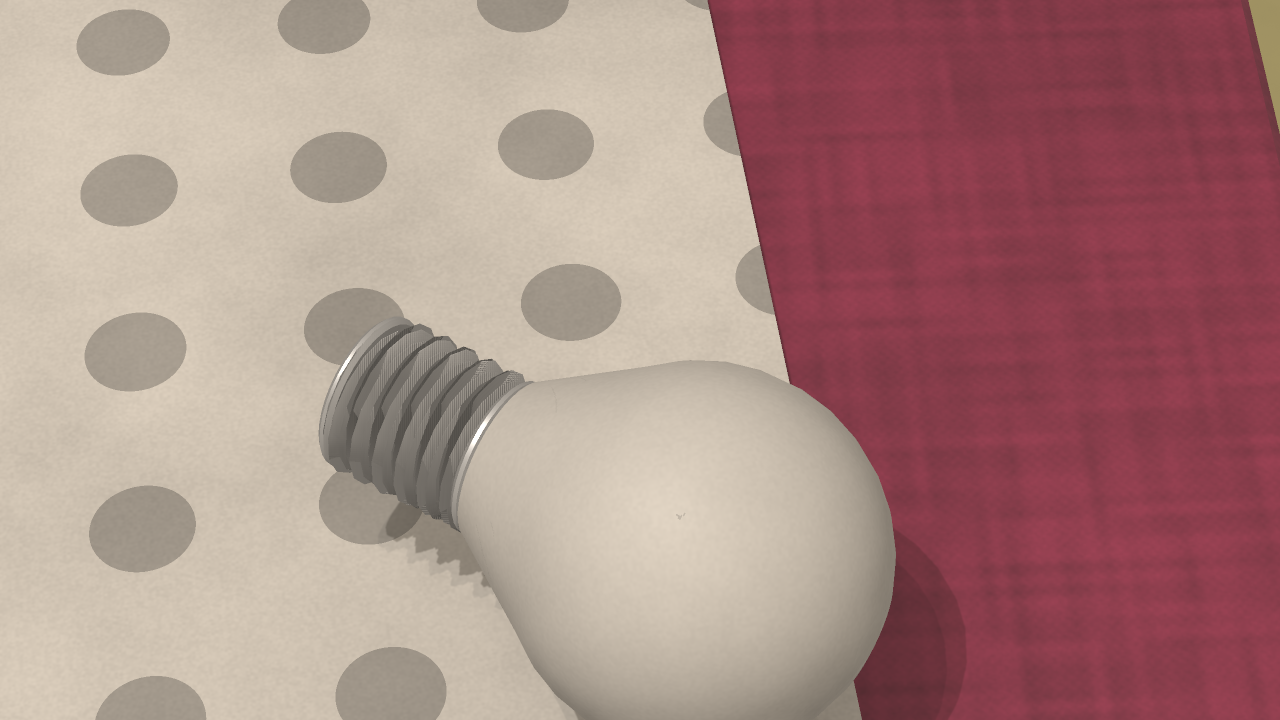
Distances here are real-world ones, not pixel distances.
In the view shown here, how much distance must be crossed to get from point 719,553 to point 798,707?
0.094ft

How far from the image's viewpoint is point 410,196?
51.7 cm

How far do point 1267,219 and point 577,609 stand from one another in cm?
16.6

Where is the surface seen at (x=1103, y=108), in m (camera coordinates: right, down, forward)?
(0.082, -0.045, 0.531)

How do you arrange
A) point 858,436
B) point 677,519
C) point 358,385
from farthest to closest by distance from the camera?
1. point 858,436
2. point 358,385
3. point 677,519

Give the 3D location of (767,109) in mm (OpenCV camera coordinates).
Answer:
(23, -45, 532)

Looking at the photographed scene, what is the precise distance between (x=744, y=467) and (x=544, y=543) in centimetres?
3.0

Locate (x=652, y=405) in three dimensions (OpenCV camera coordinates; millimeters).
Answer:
(2, 6, 417)

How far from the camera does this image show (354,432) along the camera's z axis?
0.44 m

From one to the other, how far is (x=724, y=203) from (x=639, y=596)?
0.408 feet

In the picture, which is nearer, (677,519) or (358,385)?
(677,519)

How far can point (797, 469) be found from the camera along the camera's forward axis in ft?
1.35

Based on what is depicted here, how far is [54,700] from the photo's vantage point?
0.45 metres

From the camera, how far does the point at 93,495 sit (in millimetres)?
478

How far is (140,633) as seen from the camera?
461 mm

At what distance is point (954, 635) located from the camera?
1.513 ft

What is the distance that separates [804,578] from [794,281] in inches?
4.20

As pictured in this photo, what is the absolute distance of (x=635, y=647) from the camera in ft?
1.34

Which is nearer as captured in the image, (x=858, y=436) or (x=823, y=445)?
(x=823, y=445)

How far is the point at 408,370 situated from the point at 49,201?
4.18 inches

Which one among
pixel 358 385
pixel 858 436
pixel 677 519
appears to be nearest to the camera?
pixel 677 519

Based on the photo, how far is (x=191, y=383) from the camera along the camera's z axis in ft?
1.61

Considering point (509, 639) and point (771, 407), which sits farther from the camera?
point (509, 639)
